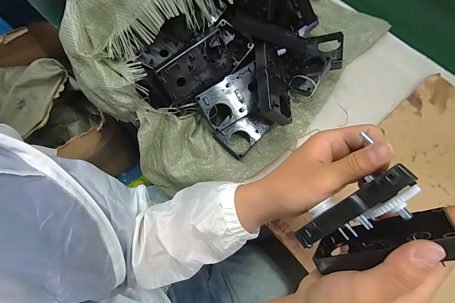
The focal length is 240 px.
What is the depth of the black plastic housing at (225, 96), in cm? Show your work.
Opposite edges: (196, 103), (255, 69)
Physical span ≈ 9.5 cm
Span in the image = √((255 - 196)² + (103 - 69)²) = 68 px
Depth = focal length × physical span / span in the image = 240 × 9.5 / 68 = 33.5 cm
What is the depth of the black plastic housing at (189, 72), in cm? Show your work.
Opposite edges: (148, 85), (233, 36)
Physical span ≈ 13.5 cm
Span in the image = √((233 - 148)² + (85 - 36)²) = 98 px
Depth = focal length × physical span / span in the image = 240 × 13.5 / 98 = 33.1 cm
